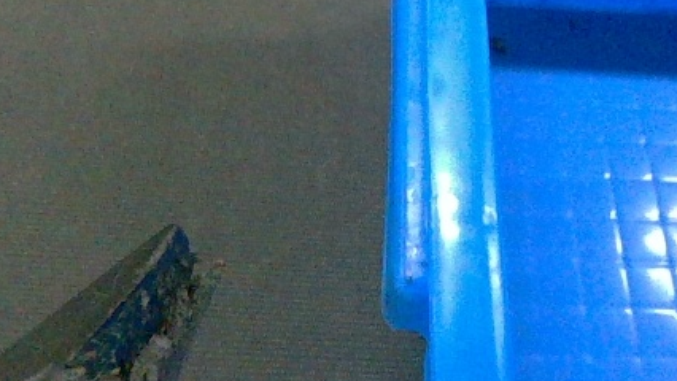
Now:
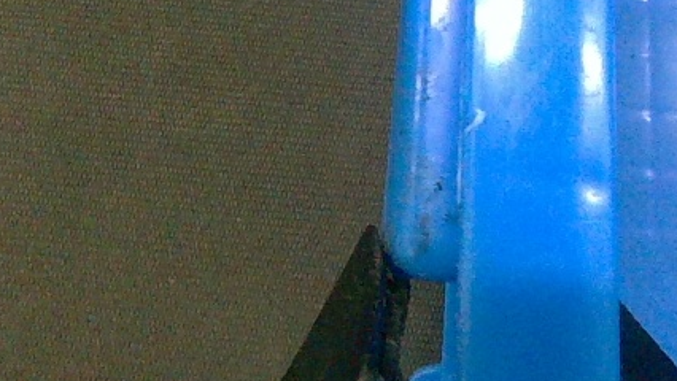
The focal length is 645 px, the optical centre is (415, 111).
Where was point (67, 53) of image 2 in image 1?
[114, 235]
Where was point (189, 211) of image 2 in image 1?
[210, 360]
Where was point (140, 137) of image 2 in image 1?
hidden
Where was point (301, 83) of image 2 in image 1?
[303, 249]
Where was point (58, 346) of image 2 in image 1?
out of view
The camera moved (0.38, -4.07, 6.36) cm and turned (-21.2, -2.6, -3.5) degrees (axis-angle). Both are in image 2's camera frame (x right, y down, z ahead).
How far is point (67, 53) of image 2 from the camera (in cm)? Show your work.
Same point in image 1: (114, 235)
Lens distortion: small
Without the rotation = (114, 235) rotated by (21.2, 2.6, 3.5) degrees = (149, -24)
Disparity in x = 149 − 67 = 82 px
Pixels from centre = 149 − 415 = -266 px
Depth = (focal length × move right − pixels from centre × move ahead) / disparity = (645 × 0.38 − (-266) × 6.36) / 82 = (245.1 − (-1691.76)) / 82 = 1936.86 / 82 = 23.6 cm
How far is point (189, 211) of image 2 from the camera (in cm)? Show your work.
Same point in image 1: (210, 360)
Lens distortion: small
Without the rotation = (210, 360) rotated by (21.2, 2.6, 3.5) degrees = (247, 98)
Disparity in y = 98 − 211 = -113 px
Pixels from centre = 98 − 111 = -13 px
Depth = (focal length × move down − pixels from centre × move ahead) / disparity = (645 × (-4.07) − (-13) × 6.36) / (-113) = (-2625.15 − (-82.68)) / (-113) = -2542.47 / (-113) = 22.5 cm
